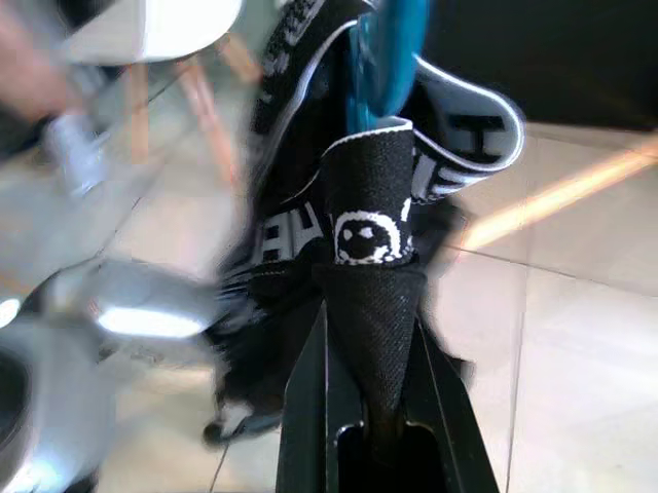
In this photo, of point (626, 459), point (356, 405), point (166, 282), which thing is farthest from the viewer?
point (626, 459)

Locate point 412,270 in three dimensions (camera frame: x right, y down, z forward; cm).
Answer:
(1.5, 0.5, 7.3)

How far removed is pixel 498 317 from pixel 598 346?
0.683ft

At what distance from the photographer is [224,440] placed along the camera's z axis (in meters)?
0.84

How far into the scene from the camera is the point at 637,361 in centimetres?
86.1

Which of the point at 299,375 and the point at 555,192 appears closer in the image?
the point at 299,375

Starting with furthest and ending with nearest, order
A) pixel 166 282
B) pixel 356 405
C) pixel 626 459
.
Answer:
pixel 626 459 > pixel 166 282 > pixel 356 405

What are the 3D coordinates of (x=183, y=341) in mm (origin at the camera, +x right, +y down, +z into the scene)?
(-119, 82, 338)

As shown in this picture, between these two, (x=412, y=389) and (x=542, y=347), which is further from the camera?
(x=542, y=347)

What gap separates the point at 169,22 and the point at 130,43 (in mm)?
190

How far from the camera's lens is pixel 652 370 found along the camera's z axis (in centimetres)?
85.1

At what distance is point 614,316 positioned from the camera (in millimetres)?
905

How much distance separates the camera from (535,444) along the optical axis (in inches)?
31.95

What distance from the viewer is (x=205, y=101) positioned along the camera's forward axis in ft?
3.59

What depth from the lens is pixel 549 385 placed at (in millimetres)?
857

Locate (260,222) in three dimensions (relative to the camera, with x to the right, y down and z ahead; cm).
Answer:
(-3.0, -0.8, 17.9)

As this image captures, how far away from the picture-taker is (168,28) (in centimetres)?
90.7

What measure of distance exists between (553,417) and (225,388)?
776 mm

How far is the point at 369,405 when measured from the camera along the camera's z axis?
0.07 m

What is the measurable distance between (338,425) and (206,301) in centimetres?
28.7

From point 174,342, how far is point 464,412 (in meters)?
0.31

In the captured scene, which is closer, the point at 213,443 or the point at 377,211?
the point at 377,211
